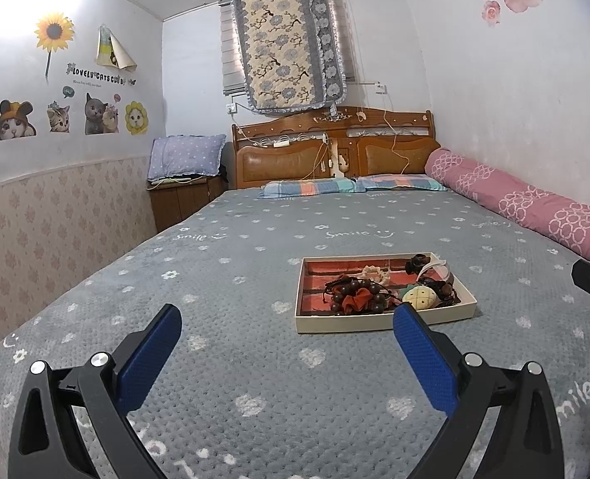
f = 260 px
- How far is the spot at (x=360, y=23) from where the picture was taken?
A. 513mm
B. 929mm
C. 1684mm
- C.
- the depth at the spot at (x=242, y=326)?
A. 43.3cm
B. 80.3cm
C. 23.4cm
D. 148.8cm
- A.
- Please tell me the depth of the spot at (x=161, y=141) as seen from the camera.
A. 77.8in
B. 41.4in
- A.
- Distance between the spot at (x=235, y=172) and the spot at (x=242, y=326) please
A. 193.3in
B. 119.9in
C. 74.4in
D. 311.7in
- C.
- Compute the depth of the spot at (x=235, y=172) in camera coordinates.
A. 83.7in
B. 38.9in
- A.
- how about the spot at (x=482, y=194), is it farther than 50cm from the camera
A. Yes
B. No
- A.
